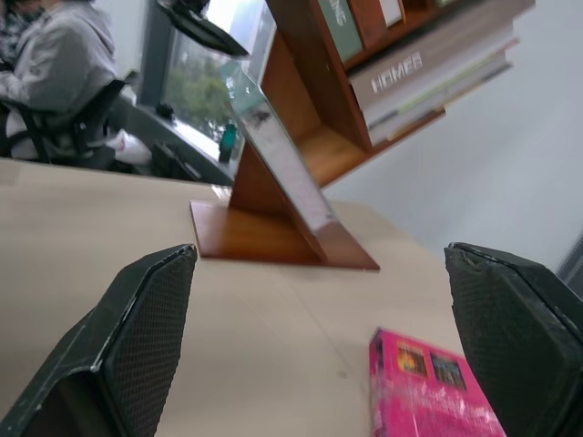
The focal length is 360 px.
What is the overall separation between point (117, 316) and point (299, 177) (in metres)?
0.35

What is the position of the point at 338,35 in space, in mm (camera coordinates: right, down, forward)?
(64, -222, 429)

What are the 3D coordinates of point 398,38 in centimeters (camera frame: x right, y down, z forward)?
(14.1, -22.5, 44.3)

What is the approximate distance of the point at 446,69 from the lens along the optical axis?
0.49 m

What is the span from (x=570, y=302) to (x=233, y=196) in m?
0.60

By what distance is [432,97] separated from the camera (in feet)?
1.68

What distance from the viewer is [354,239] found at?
66.9 centimetres

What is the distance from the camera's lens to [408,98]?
49.9 cm

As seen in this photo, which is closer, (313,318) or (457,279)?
(457,279)

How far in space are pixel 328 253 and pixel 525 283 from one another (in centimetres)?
50.9

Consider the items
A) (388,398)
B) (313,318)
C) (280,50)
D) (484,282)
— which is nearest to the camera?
(484,282)

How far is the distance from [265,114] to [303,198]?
106 mm

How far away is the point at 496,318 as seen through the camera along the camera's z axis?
0.08 meters

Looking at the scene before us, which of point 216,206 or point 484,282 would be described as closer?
point 484,282

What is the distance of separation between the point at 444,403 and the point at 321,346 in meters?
0.13

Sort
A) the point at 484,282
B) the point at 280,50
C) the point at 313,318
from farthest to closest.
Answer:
the point at 280,50, the point at 313,318, the point at 484,282

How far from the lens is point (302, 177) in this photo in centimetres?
40.6

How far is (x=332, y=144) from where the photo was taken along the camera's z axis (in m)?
0.60

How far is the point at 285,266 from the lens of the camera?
0.52 m

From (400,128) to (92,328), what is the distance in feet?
1.73

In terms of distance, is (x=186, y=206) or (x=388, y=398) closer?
(x=388, y=398)

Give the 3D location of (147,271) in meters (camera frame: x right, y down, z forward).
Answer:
(-0.030, 0.012, 0.078)

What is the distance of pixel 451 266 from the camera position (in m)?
0.10
